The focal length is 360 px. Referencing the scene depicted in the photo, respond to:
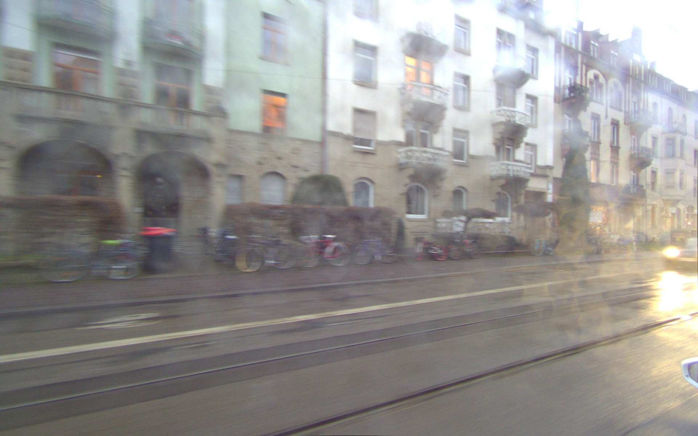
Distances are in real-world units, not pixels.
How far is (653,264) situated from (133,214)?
20421mm

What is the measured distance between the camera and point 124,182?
12219 mm

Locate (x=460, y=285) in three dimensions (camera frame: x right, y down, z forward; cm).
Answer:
(266, 151, 877)

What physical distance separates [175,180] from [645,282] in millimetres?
17298

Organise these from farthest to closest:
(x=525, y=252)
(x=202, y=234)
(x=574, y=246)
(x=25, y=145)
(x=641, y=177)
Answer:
(x=641, y=177) > (x=574, y=246) > (x=525, y=252) > (x=202, y=234) > (x=25, y=145)

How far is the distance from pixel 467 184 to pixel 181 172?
1723 centimetres

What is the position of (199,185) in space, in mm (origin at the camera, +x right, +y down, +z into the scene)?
(-6305, -1399, 14788)

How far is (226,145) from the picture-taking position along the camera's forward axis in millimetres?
15817

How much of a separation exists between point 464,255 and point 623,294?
702 centimetres

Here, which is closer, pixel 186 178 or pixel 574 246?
pixel 186 178

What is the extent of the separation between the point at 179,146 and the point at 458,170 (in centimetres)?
1676

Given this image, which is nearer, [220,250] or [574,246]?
[220,250]

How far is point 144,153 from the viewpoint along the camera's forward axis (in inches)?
491

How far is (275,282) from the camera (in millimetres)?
10755

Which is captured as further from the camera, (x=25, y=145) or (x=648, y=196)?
(x=648, y=196)

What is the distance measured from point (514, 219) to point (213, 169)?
20.7m

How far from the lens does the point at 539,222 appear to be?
2783cm

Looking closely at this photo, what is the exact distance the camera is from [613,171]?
33.7 meters

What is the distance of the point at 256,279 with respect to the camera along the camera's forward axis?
1042 centimetres

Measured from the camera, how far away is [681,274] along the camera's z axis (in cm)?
1118

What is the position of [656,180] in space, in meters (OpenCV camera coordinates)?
(32.56, -4.17, 38.27)

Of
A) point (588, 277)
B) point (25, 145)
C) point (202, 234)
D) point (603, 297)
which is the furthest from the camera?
point (202, 234)

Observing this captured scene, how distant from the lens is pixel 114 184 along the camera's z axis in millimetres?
12071
